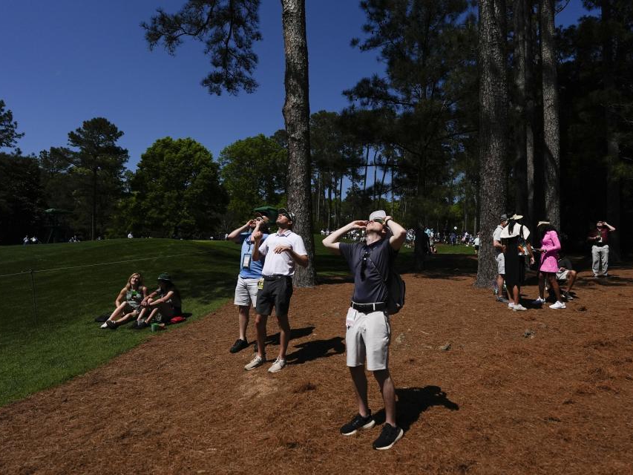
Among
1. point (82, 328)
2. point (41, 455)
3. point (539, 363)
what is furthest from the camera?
point (82, 328)

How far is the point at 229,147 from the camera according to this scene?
55.1 meters

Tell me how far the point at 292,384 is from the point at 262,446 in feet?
4.04

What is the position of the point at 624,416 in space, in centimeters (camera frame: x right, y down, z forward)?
(304, 177, 401)

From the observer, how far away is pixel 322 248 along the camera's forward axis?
3345 centimetres

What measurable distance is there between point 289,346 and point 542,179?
23.4m

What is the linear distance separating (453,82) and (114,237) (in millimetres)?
53274

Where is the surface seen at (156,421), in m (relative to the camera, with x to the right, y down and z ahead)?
(-1.83, 2.10, 4.56)

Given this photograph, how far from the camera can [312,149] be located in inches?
1540

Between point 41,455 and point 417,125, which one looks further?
point 417,125

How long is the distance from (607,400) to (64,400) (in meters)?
6.71

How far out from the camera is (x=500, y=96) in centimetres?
1029

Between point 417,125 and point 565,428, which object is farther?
point 417,125

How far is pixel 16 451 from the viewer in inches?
167

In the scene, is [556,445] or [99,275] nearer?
[556,445]

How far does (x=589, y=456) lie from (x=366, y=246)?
2538 millimetres

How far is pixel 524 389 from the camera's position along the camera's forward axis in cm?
460

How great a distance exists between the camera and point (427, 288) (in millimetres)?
10510

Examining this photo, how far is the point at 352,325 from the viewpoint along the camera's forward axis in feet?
12.3

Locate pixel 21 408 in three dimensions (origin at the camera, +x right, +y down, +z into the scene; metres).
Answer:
(-3.96, 2.29, 5.32)

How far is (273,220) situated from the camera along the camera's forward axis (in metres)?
6.78

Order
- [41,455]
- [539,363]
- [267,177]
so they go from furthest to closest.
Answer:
[267,177] → [539,363] → [41,455]

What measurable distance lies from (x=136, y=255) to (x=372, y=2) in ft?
50.7
